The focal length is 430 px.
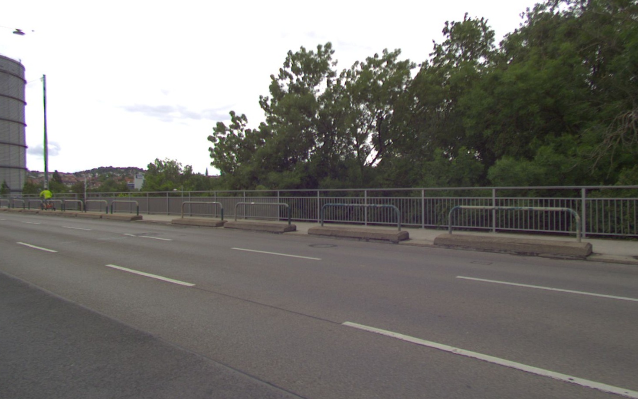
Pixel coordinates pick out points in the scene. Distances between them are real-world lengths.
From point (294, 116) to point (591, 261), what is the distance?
12.5 m

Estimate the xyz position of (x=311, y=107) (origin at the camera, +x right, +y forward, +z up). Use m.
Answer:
(-0.34, 18.97, 3.96)

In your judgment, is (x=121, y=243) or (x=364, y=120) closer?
(x=121, y=243)

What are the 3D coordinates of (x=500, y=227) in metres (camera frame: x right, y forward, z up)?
(5.97, 14.36, -0.88)

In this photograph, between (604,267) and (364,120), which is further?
(364,120)

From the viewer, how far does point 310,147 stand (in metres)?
21.6

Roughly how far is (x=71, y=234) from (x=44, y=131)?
29.0m

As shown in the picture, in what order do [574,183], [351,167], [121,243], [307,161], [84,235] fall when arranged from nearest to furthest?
1. [121,243]
2. [574,183]
3. [84,235]
4. [351,167]
5. [307,161]

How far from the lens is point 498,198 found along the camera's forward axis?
12.7 meters

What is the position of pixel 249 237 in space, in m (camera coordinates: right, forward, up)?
(-2.28, 14.07, -1.19)

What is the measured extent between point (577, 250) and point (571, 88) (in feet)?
32.2

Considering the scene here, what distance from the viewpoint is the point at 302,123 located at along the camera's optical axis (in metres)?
18.3

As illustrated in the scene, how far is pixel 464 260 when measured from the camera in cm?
885

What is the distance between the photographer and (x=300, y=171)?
2002cm

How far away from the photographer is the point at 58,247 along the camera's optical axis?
11.8 meters

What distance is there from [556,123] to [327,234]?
421 inches

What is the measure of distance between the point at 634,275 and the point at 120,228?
697 inches

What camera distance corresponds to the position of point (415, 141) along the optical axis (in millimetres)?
32870

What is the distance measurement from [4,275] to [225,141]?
15563mm

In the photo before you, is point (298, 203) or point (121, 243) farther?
point (298, 203)

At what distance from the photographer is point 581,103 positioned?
51.9 ft

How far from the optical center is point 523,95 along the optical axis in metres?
16.9

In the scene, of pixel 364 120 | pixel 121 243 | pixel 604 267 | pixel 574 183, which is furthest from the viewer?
pixel 364 120
